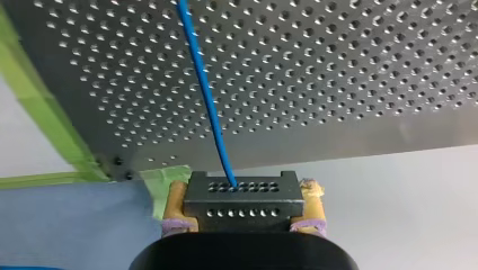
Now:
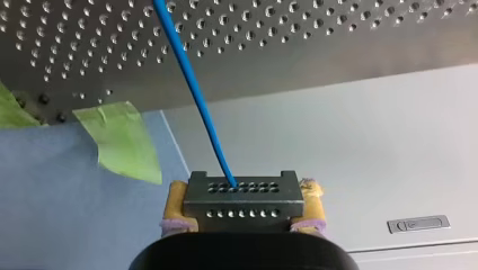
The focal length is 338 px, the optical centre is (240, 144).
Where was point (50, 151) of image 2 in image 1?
[110, 202]
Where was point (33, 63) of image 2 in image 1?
[117, 133]
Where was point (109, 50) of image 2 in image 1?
[180, 126]
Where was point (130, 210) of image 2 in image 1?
hidden
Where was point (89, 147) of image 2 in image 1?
[144, 202]
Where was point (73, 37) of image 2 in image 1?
[154, 116]
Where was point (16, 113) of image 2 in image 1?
[91, 170]
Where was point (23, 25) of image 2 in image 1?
[116, 107]
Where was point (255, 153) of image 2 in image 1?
hidden
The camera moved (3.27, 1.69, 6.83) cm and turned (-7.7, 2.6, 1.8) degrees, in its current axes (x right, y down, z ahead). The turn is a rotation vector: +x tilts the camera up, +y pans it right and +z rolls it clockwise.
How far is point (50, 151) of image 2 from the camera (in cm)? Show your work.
In image 1: (110, 202)
Lens distortion: small
With the camera's turn undone = (110, 202) rotated by (7.7, -2.6, -1.8) degrees = (95, 161)
Parallax in x = 95 - 50 = 45 px
Pixels from centre = 95 - 240 = -145 px
Depth = (focal length * move right - pixels from centre * move ahead) / parallax = (338 * 3.27 - (-145) * 6.83) / 45 = (1105.26 - (-990.35)) / 45 = 2095.61 / 45 = 46.6 cm
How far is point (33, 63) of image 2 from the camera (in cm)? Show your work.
In image 1: (117, 133)
Lens distortion: small
With the camera's turn undone = (117, 133) rotated by (7.7, -2.6, -1.8) degrees = (97, 91)
Parallax in x = 97 - 33 = 64 px
Pixels from centre = 97 - 240 = -143 px
Depth = (focal length * move right - pixels from centre * move ahead) / parallax = (338 * 3.27 - (-143) * 6.83) / 64 = (1105.26 - (-976.69)) / 64 = 2081.95 / 64 = 32.5 cm
